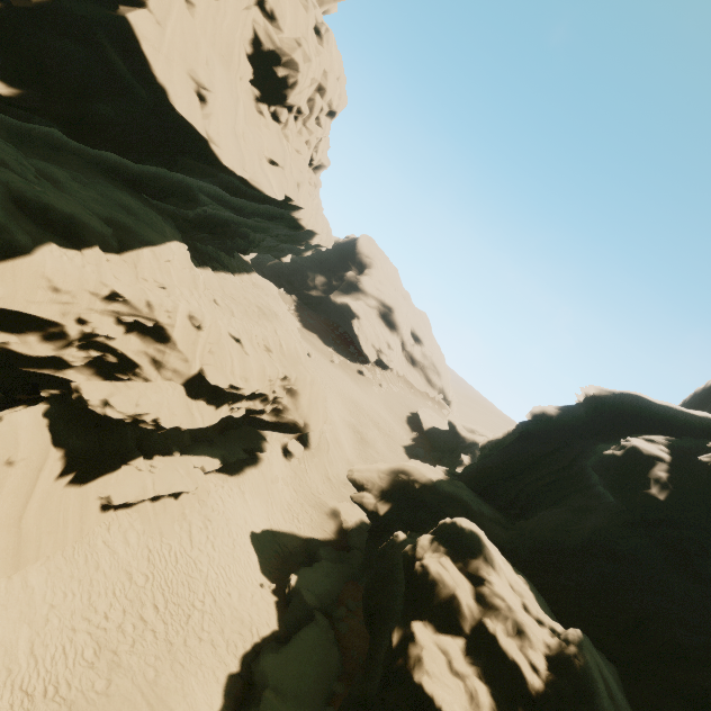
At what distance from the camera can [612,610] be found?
39.7 feet

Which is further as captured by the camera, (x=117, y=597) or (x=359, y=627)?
(x=359, y=627)

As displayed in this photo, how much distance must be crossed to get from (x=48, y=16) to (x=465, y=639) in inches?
782

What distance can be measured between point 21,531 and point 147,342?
6.87 m

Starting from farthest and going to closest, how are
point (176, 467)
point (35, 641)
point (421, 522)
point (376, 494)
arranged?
point (376, 494) > point (421, 522) > point (176, 467) > point (35, 641)

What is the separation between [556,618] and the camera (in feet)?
41.2

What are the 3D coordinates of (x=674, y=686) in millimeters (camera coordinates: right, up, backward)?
(9242, -9602, -10386)

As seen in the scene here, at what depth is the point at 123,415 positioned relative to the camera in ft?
40.3

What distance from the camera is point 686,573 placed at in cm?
1219

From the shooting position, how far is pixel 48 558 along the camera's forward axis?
11406 mm

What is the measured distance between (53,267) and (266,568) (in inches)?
608

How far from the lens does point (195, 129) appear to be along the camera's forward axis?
36.0 feet

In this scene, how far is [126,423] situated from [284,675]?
10.3 metres

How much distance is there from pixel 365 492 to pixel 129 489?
11.4m

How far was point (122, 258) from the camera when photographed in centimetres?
1388

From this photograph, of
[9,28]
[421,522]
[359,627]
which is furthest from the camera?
[421,522]

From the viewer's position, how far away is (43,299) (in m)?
10.7

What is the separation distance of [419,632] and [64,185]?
786 inches

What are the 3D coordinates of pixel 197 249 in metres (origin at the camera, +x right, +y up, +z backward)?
(-14.05, 9.45, -32.02)

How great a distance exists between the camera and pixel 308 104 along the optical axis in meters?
17.7

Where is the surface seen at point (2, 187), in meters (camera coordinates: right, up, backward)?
(-10.70, 5.10, -10.96)

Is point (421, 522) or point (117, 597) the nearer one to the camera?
point (117, 597)

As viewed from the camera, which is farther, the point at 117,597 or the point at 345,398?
the point at 345,398
